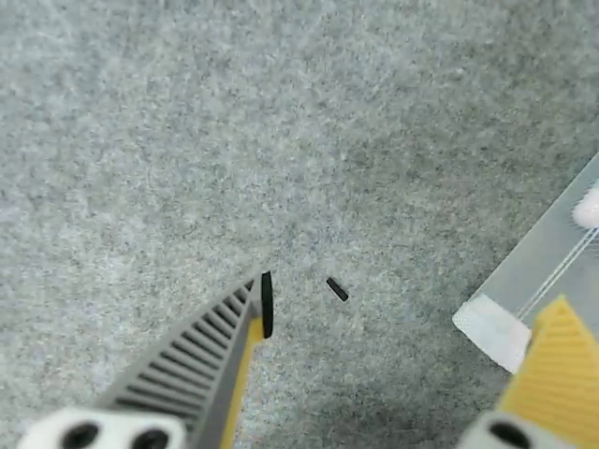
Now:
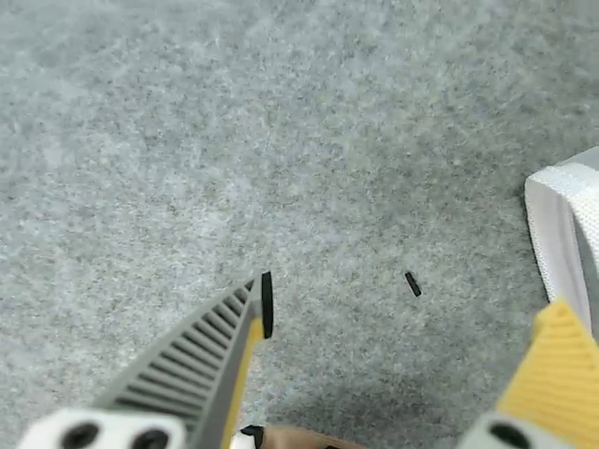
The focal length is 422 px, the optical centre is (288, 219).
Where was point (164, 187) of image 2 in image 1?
[61, 243]
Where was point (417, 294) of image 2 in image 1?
[345, 298]
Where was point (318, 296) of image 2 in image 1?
hidden
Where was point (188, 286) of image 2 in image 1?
[112, 336]
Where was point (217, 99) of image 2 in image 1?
[88, 146]
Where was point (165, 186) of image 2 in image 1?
[62, 242]
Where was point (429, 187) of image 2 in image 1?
[324, 188]
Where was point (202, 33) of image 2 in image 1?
[55, 85]
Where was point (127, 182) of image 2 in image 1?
[25, 245]
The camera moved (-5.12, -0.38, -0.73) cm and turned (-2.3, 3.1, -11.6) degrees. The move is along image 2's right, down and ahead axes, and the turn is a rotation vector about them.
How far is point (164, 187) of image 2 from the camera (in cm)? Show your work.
Same point in image 1: (61, 243)
Lens distortion: small
With the camera's turn undone = (61, 243) rotated by (2.3, -3.1, 11.6) degrees = (32, 177)
Disparity in x = 32 − 164 = -132 px
Pixels from centre = 32 − 288 = -256 px
Depth = (focal length × move right − pixels from centre × move ahead) / disparity = (422 × (-5.12) − (-256) × (-0.73)) / (-132) = (-2160.64 − 186.88) / (-132) = -2347.52 / (-132) = 17.8 cm
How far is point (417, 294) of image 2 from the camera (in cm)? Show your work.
Same point in image 1: (345, 298)
Lens distortion: small
With the camera's turn undone = (345, 298) rotated by (2.3, -3.1, 11.6) degrees = (307, 288)
Disparity in x = 307 − 417 = -110 px
Pixels from centre = 307 − 288 = 19 px
Depth = (focal length × move right − pixels from centre × move ahead) / disparity = (422 × (-5.12) − 19 × (-0.73)) / (-110) = (-2160.64 − (-13.87)) / (-110) = -2146.77 / (-110) = 19.5 cm
